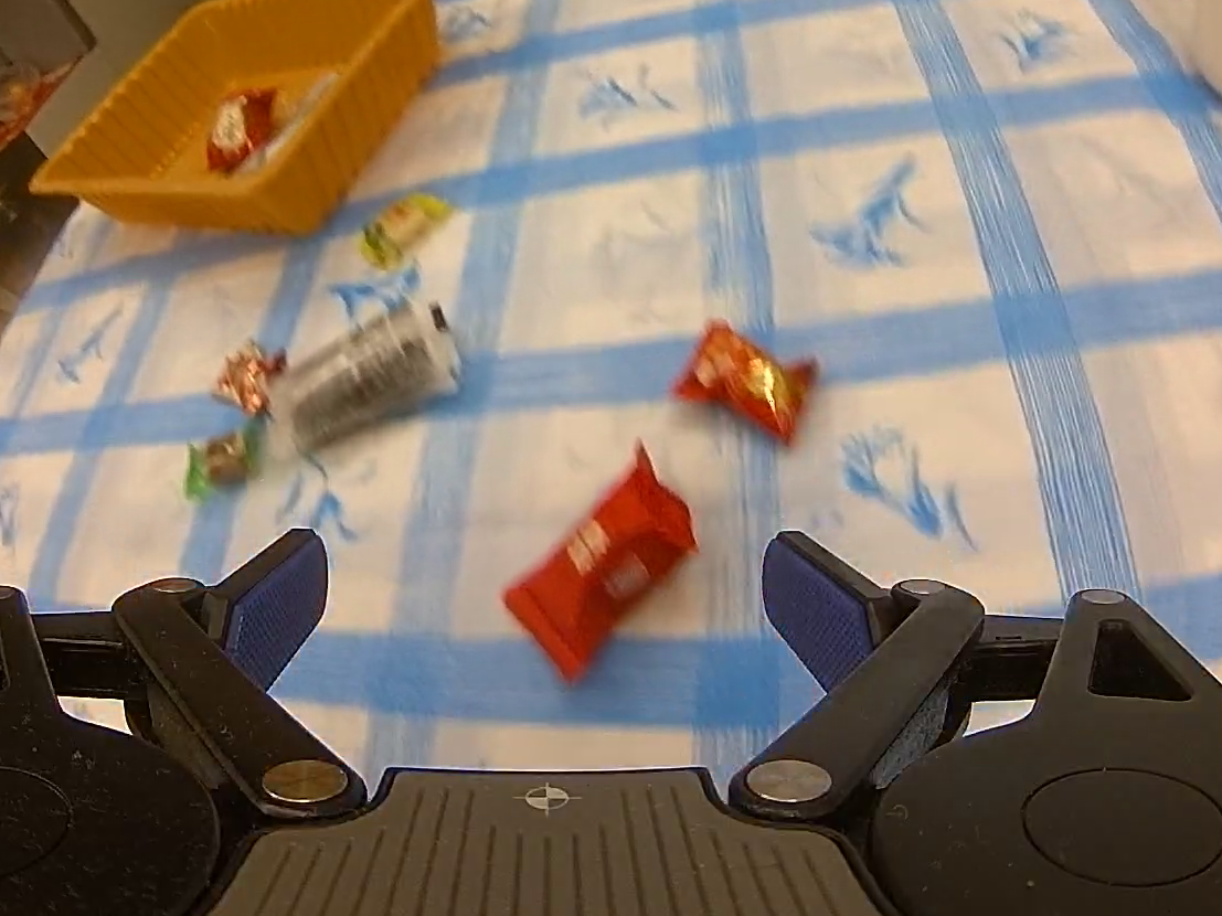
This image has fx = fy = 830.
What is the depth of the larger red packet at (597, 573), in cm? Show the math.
True size ~ 6.1 cm
Endpoints: (537, 640), (672, 492)
Size in the image = sqrt((672 - 537)**2 + (640 - 492)**2) = 200 px
Depth = focal length * true size / size in the image = 830 * 6.1 / 200 = 25.3 cm
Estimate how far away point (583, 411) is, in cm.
30.5
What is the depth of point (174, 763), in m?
0.06
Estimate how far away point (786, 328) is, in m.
0.30
